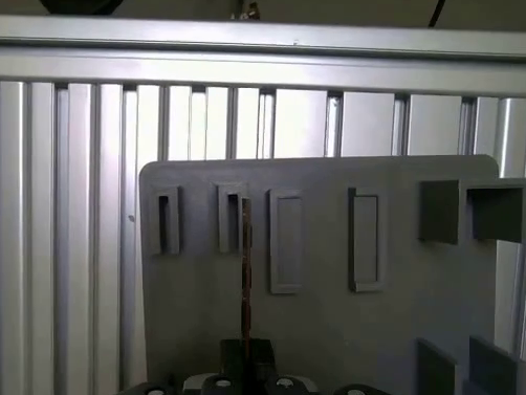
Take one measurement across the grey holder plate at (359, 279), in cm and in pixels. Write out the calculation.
Real size ≈ 20.6 cm
Edges: (144, 279), (494, 279)
Size in the image = 494 - 144 = 350 px
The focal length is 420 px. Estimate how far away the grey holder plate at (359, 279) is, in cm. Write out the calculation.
Depth = focal length × real size / size in the image = 420 × 20.6 / 350 = 24.7 cm
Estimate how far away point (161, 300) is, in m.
0.239
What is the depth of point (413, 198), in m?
0.235
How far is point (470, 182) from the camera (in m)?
0.200
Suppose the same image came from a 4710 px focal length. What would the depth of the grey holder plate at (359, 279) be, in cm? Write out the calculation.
Depth = focal length × real size / size in the image = 4710 × 20.6 / 350 = 277.2 cm
